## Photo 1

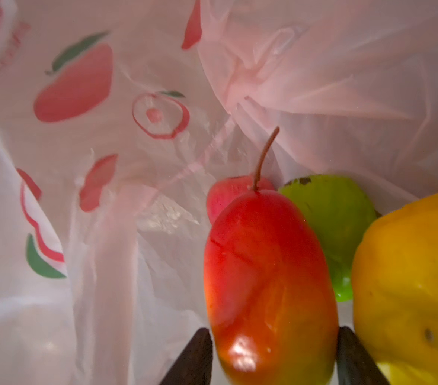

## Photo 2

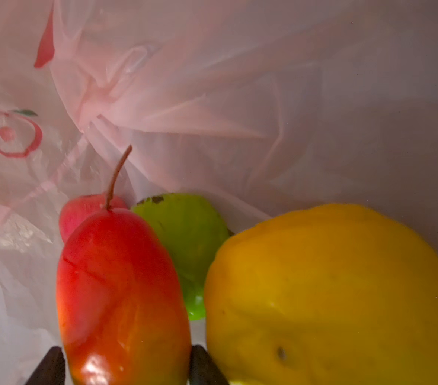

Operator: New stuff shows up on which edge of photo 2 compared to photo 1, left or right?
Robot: right
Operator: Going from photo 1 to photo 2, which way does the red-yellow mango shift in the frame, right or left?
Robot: left
